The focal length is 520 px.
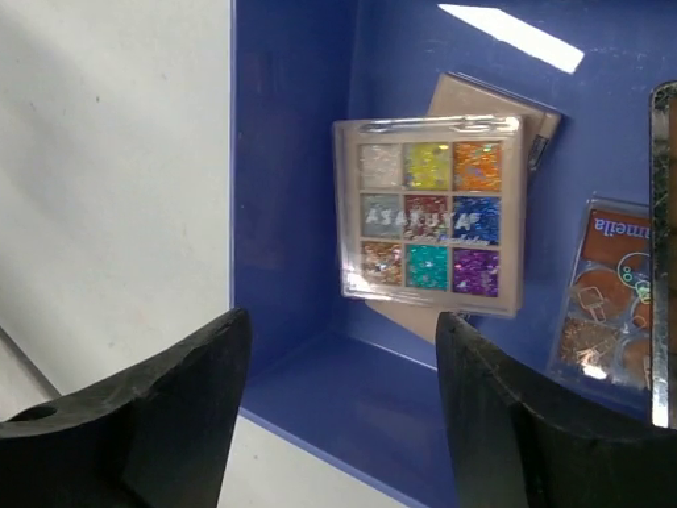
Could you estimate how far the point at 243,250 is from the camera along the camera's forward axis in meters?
0.192

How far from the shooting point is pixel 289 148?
0.640 ft

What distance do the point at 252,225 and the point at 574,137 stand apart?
0.389 ft

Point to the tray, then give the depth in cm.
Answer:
[285, 142], 19.2 cm

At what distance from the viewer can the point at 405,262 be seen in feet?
0.676

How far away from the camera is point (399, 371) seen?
0.233 metres

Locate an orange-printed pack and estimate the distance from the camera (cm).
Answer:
[605,280], 17.4 cm

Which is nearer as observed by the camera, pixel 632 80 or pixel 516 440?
pixel 516 440

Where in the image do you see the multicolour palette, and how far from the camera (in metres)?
(432, 215), 0.195 metres

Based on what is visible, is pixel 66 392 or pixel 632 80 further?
pixel 66 392

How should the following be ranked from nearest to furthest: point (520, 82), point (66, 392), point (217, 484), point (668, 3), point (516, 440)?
1. point (516, 440)
2. point (217, 484)
3. point (668, 3)
4. point (520, 82)
5. point (66, 392)

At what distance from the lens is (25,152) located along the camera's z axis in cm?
38.6

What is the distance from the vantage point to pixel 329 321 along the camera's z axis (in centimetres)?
25.2

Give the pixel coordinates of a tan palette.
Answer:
(487, 103)

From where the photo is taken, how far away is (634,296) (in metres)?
0.170

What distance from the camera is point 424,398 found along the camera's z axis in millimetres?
217

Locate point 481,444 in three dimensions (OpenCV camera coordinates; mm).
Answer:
(26, 35, 94)

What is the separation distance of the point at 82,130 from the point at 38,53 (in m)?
0.060

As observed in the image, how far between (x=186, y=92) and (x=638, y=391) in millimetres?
253

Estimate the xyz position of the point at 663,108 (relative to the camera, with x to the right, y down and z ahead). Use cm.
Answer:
(9.2, -4.1, 14.2)

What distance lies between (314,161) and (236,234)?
0.046 m
